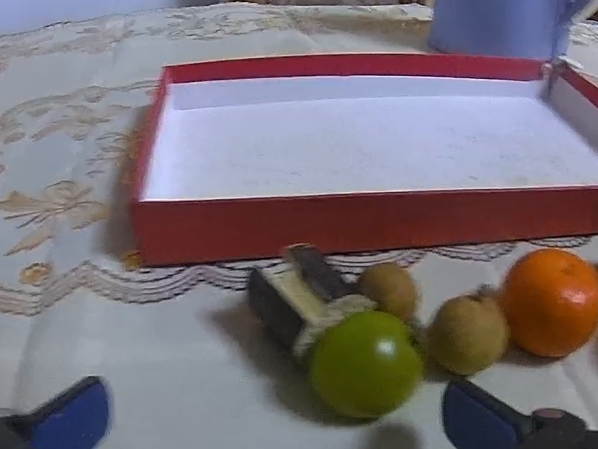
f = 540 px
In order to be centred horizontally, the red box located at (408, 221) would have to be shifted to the left.
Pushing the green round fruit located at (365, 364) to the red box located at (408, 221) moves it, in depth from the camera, farther
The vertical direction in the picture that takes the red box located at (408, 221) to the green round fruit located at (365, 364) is down.
